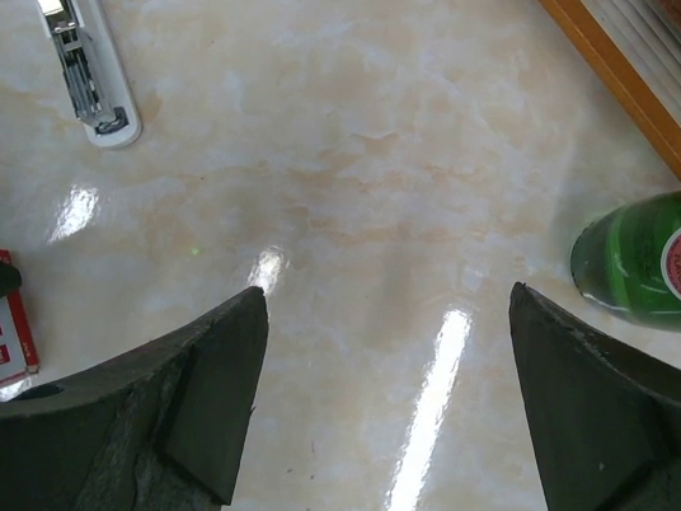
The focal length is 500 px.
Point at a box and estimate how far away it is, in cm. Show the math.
Location: (17, 359)
Edges: (17, 291), (17, 380)
Size in the image = 380 − 291 = 89 px
Actual size ≈ 4.9 cm
Depth = focal length × actual size ÷ size in the image = 500 × 4.9 ÷ 89 = 27.5 cm
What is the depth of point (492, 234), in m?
0.30
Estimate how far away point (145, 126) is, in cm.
29.9
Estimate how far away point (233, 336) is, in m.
0.11
